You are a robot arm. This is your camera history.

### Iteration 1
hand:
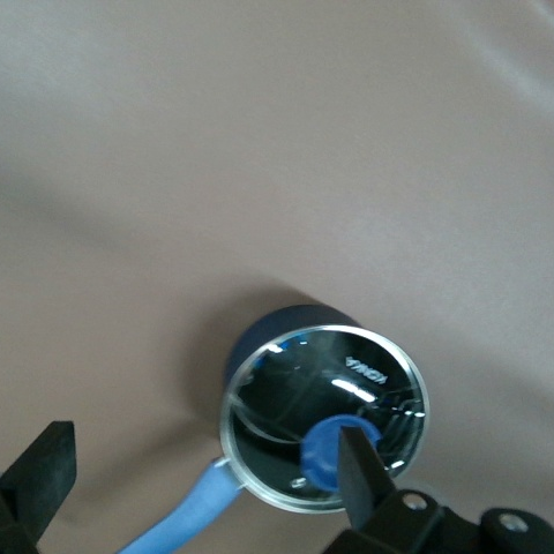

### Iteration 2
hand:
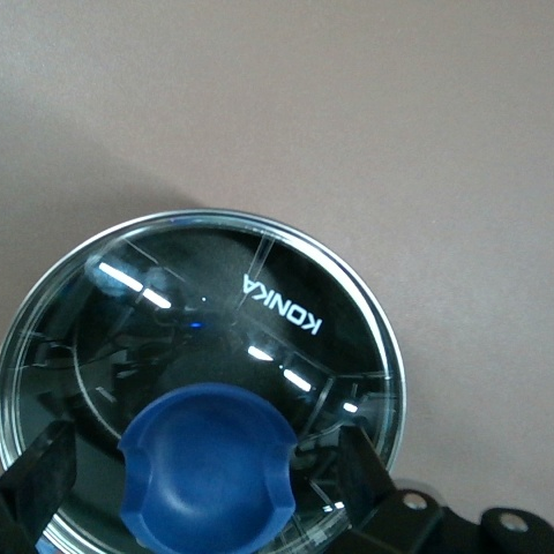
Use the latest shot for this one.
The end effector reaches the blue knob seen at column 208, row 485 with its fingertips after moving zero centimetres right, zero centimetres down and two centimetres back.
